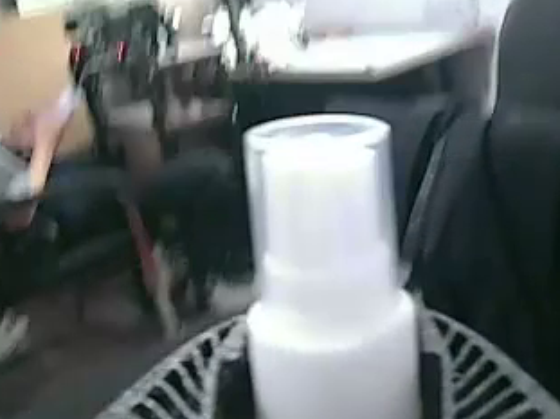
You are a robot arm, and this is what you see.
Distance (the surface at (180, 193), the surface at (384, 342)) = 2.22 m.
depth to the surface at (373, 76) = 2.02 m.
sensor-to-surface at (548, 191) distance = 0.68 m.
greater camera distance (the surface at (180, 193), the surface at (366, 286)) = The surface at (180, 193).
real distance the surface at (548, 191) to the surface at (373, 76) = 1.38 m.
